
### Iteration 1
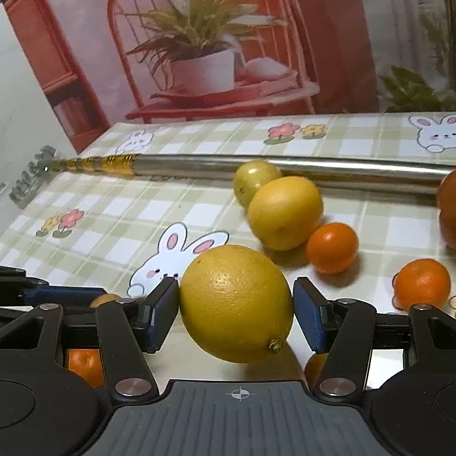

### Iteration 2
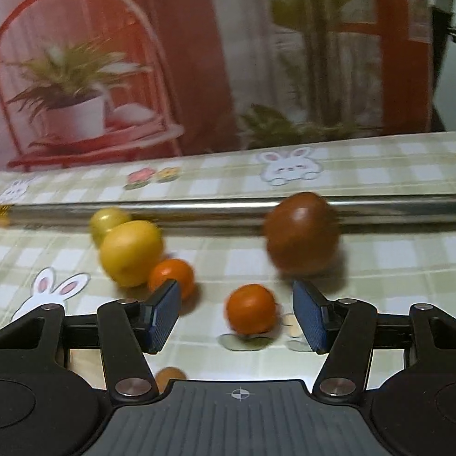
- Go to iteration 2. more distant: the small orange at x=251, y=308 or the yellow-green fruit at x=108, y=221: the yellow-green fruit
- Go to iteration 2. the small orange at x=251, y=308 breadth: 0.035 m
